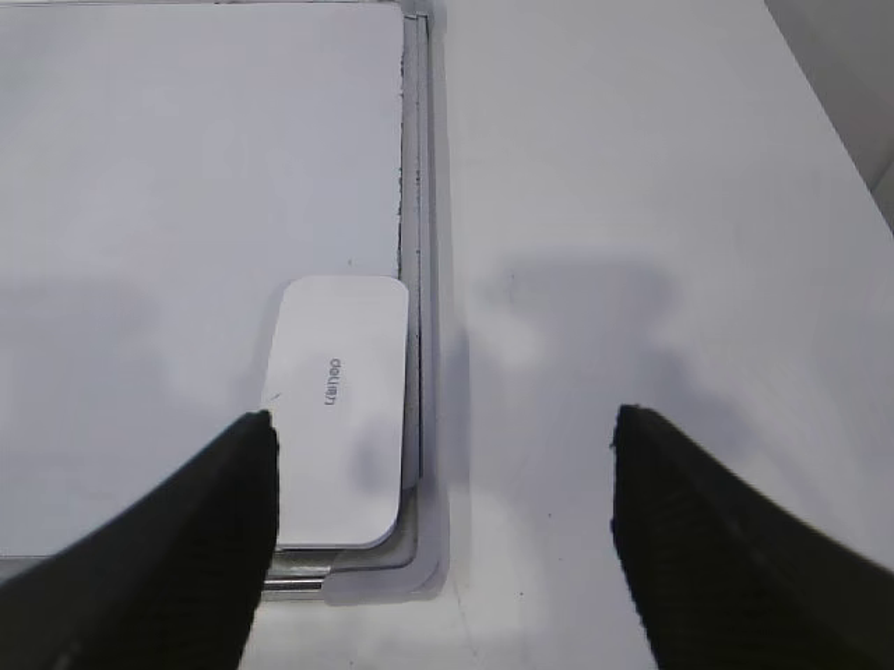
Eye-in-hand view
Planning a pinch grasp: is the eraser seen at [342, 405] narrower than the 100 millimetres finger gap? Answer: yep
